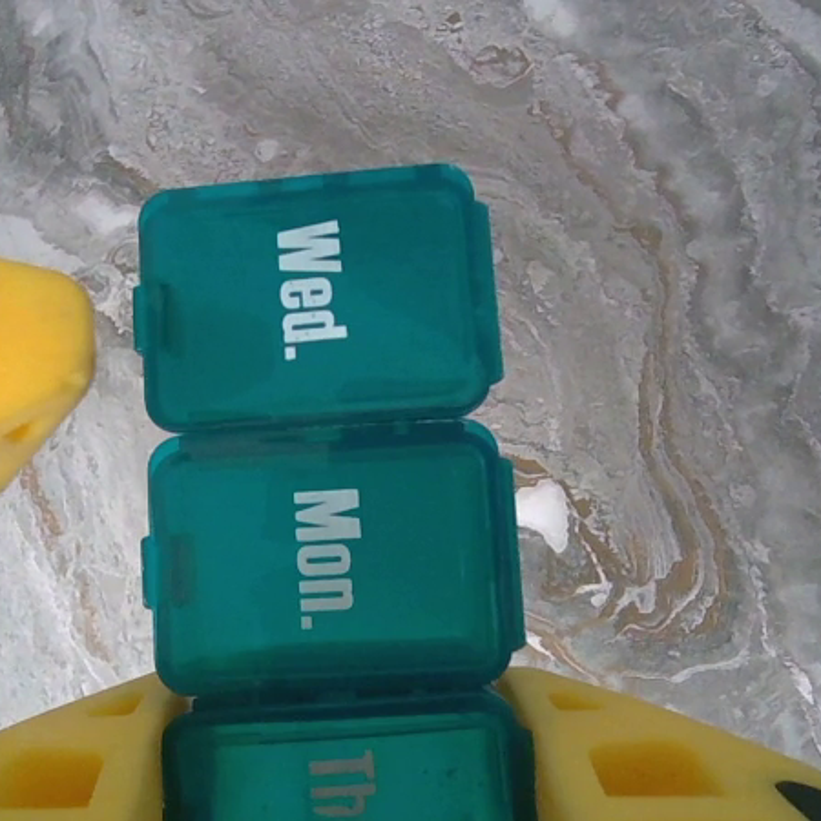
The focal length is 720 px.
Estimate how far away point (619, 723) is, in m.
0.07
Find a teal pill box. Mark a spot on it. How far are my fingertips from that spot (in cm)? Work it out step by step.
Where the fingertips would meet: at (348, 708), depth: about 9.3 cm
Teal pill box: at (307, 300), depth: about 7.8 cm
Ahead = object depth - fingertip depth = 7.8 - 9.3 = -1.5 cm
Right of the fingertips: about -0.5 cm
Down from the fingertips: about -5.1 cm
Straight-line distance = sqrt(ahead^2 + right^2 + down^2) = sqrt((-1.5)^2 + (-0.5)^2 + (-5.1)^2) = 5.3 cm
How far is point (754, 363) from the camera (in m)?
0.20
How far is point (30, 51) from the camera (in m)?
0.36
